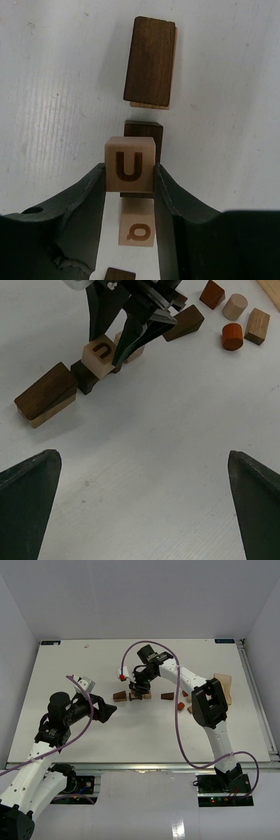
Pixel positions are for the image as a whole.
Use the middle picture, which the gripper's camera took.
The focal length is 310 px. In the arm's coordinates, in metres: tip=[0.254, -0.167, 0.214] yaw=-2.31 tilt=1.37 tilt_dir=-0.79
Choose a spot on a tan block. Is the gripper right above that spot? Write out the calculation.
Tan block: pixel (257, 325)
Where the gripper would land: (98, 523)
Gap right in the picture ≈ 0.219 m
Gap up in the picture ≈ 0.305 m
Picture right, in the arm's axes = (cos(yaw), sin(yaw)) = (cos(-2.31), sin(-2.31)) = (-0.674, -0.739)
Picture up, in the arm's axes = (-sin(yaw), cos(yaw)) = (0.739, -0.674)
Move = gap right × picture right + gap up × picture up = 0.219 × (-0.674, -0.739) + 0.305 × (0.739, -0.674) = (0.078, -0.367) m
Target = tip + move = (0.254, -0.167) + (0.078, -0.367) = (0.332, -0.534) m
Length of the move = √(0.078² + (-0.367)²) = 0.375 m
Lined up (within 0.02 m)? 0.375 ≥ 0.02, so no
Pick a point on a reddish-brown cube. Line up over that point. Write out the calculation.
Reddish-brown cube: pixel (212, 293)
Where the gripper would land: (98, 523)
Gap right in the picture ≈ 0.141 m
Gap up in the picture ≈ 0.344 m
Picture right, in the arm's axes = (cos(yaw), sin(yaw)) = (cos(-2.31), sin(-2.31)) = (-0.674, -0.739)
Picture up, in the arm's axes = (-sin(yaw), cos(yaw)) = (0.739, -0.674)
Move = gap right × picture right + gap up × picture up = 0.141 × (-0.674, -0.739) + 0.344 × (0.739, -0.674) = (0.159, -0.336) m
Target = tip + move = (0.254, -0.167) + (0.159, -0.336) = (0.413, -0.503) m
Length of the move = √(0.159² + (-0.336)²) = 0.372 m
Lined up already (within 0.02 m)? 0.372 ≥ 0.02, so no
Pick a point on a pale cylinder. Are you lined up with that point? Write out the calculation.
Pale cylinder: pixel (234, 306)
Where the gripper would land: (98, 523)
Gap right in the picture ≈ 0.176 m
Gap up in the picture ≈ 0.324 m
Picture right, in the arm's axes = (cos(yaw), sin(yaw)) = (cos(-2.31), sin(-2.31)) = (-0.674, -0.739)
Picture up, in the arm's axes = (-sin(yaw), cos(yaw)) = (0.739, -0.674)
Move = gap right × picture right + gap up × picture up = 0.176 × (-0.674, -0.739) + 0.324 × (0.739, -0.674) = (0.121, -0.348) m
Target = tip + move = (0.254, -0.167) + (0.121, -0.348) = (0.375, -0.515) m
Length of the move = √(0.121² + (-0.348)²) = 0.368 m
Lined up (within 0.02 m)? 0.368 ≥ 0.02, so no
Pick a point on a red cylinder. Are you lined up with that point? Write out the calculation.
Red cylinder: pixel (231, 335)
Where the gripper would land: (98, 523)
Gap right in the picture ≈ 0.165 m
Gap up in the picture ≈ 0.266 m
Picture right, in the arm's axes = (cos(yaw), sin(yaw)) = (cos(-2.31), sin(-2.31)) = (-0.674, -0.739)
Picture up, in the arm's axes = (-sin(yaw), cos(yaw)) = (0.739, -0.674)
Move = gap right × picture right + gap up × picture up = 0.165 × (-0.674, -0.739) + 0.266 × (0.739, -0.674) = (0.085, -0.301) m
Target = tip + move = (0.254, -0.167) + (0.085, -0.301) = (0.339, -0.468) m
Length of the move = √(0.085² + (-0.301)²) = 0.313 m
Lined up (within 0.02 m)? 0.313 ≥ 0.02, so no
